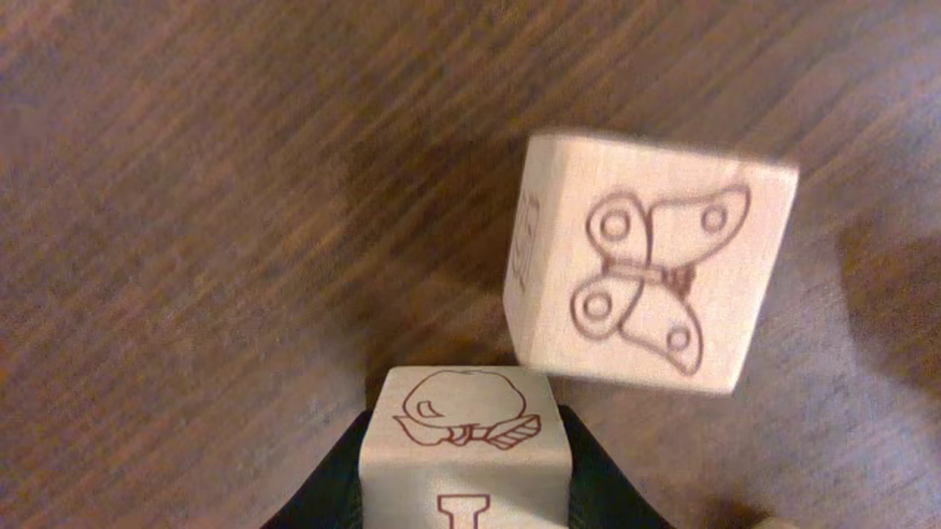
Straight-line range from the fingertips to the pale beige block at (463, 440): 0.025 meters.
